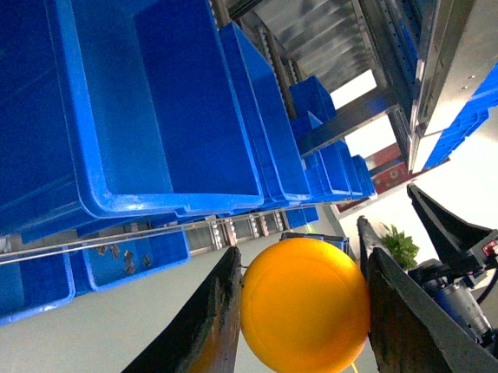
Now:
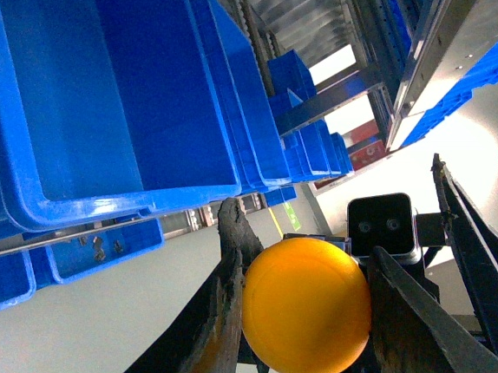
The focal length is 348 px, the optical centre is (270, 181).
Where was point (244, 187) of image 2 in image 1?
[266, 201]
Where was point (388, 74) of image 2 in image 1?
[403, 96]
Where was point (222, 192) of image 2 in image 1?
[246, 201]
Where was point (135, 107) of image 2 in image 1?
[170, 126]
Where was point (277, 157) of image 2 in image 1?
[298, 175]
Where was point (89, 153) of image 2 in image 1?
[130, 166]
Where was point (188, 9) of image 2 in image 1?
[217, 41]
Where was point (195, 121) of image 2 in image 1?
[223, 138]
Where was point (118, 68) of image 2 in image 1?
[155, 93]
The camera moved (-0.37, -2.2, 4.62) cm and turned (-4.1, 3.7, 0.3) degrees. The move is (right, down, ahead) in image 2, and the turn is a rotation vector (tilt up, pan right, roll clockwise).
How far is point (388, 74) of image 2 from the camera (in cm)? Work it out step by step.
In image 1: (403, 96)
Lens distortion: small
With the camera's turn undone = (403, 96) rotated by (4.1, -3.7, -0.3) degrees = (380, 71)
Parallax in x = 380 - 388 = -8 px, too small to triangulate
Depth by eye ≈ 85.9 cm
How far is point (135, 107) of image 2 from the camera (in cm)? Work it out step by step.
In image 1: (170, 126)
Lens distortion: small
With the camera's turn undone = (170, 126) rotated by (4.1, -3.7, -0.3) degrees = (143, 99)
Parallax in x = 143 - 135 = 8 px, too small to triangulate
Depth by eye ≈ 57.4 cm
